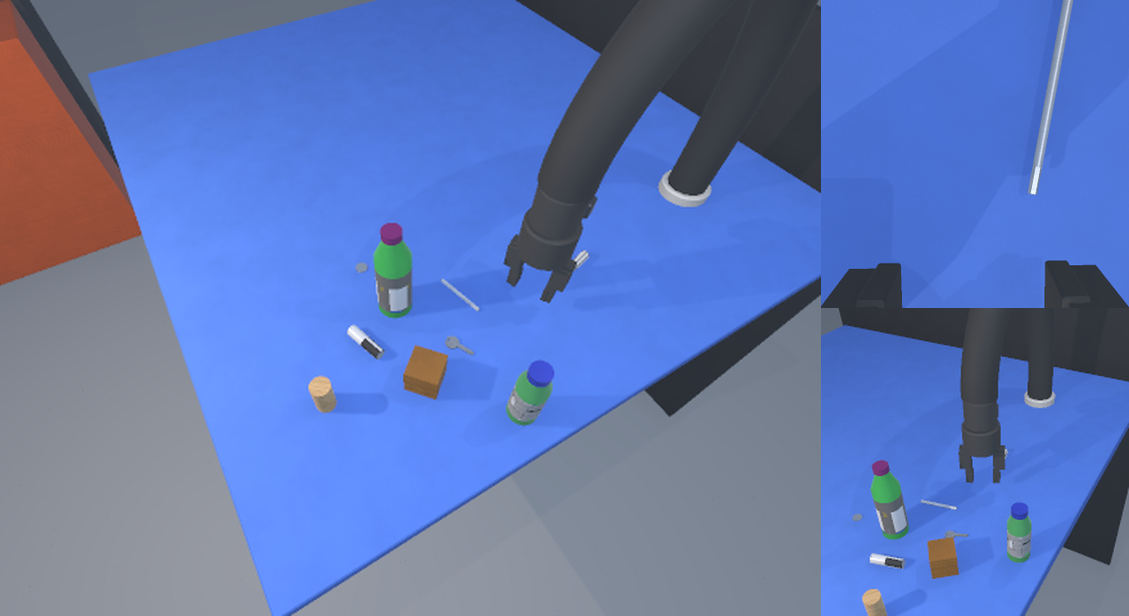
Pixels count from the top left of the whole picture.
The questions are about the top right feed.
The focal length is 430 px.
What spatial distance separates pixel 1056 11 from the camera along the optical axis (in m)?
0.155

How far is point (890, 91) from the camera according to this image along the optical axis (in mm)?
158

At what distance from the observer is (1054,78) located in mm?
149

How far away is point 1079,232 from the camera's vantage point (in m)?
0.165

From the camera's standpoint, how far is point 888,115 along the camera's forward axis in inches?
6.27

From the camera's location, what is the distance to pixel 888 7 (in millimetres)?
155

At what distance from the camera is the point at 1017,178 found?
16.2 cm

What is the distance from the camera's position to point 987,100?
6.25 inches
